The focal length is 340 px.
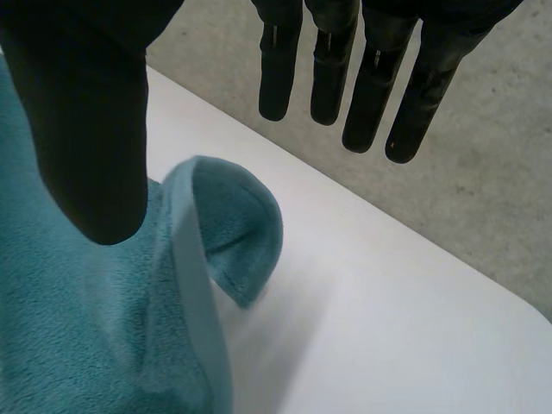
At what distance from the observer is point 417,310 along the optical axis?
41.8 cm

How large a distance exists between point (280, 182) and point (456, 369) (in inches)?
13.45

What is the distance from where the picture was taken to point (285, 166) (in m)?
0.614

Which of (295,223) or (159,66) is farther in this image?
(159,66)

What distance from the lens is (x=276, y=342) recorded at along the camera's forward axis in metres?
0.295

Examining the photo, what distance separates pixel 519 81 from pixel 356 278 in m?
0.392

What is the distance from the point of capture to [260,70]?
0.664 m

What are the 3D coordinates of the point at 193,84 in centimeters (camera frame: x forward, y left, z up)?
(72.9, 17.0, 25.9)

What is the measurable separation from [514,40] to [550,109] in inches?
4.55

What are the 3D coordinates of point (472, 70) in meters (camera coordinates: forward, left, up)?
(0.525, -0.311, 0.209)

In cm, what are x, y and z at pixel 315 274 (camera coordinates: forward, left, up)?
(39.7, -4.9, -8.2)

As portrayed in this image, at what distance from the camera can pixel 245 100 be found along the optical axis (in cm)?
69.2

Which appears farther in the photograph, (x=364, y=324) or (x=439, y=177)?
(x=439, y=177)

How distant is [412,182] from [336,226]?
0.633 ft

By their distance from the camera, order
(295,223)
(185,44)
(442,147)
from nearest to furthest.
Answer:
(295,223), (442,147), (185,44)

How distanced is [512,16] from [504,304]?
43.6cm

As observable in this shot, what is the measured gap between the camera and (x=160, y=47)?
28.95 inches

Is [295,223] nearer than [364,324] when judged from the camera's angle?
No

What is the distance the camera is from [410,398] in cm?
29.6

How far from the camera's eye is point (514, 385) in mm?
364

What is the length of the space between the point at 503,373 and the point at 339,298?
0.659 ft

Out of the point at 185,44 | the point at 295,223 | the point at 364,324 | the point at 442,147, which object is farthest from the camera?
the point at 185,44

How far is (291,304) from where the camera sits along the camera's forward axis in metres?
0.340
